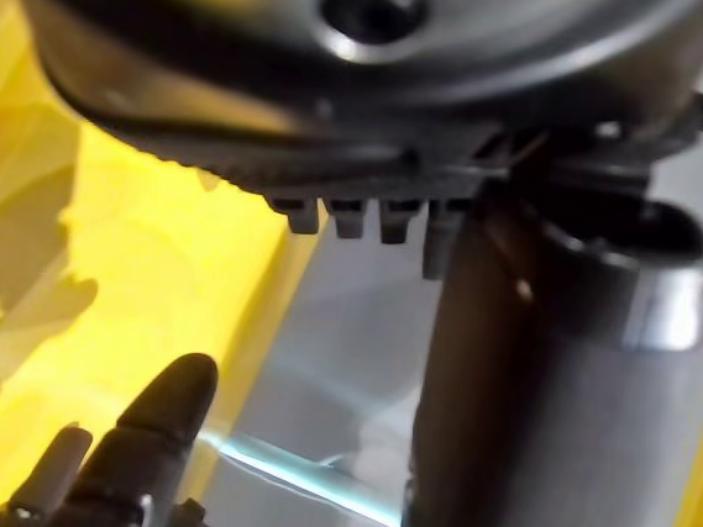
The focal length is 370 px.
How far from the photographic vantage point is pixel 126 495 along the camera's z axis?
0.089 m

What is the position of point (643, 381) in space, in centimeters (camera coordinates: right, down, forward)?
(3.3, 1.3, 3.9)

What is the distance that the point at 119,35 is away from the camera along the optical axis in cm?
4.4

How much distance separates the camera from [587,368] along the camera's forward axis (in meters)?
0.040

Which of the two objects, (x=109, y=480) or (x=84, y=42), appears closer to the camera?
(x=84, y=42)

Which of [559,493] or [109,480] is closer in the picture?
[559,493]

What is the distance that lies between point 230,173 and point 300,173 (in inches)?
0.52

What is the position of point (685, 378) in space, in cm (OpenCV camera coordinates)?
(3.8, 1.3, 3.9)

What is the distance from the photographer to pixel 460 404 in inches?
2.14

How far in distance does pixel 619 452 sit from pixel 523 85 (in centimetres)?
4.6

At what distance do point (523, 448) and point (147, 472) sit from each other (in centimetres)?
9.3

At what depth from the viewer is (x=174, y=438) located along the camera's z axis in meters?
0.105

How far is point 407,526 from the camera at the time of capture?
79 mm

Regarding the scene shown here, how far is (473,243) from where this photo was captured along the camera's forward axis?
0.174ft

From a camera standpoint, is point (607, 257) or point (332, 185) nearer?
point (607, 257)

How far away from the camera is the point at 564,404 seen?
4.2 cm

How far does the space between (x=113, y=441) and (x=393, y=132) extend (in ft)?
0.349

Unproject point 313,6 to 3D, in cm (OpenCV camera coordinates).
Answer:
(-0.4, -2.8, 4.2)

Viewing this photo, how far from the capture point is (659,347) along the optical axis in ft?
0.125

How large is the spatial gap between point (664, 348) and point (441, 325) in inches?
1.20
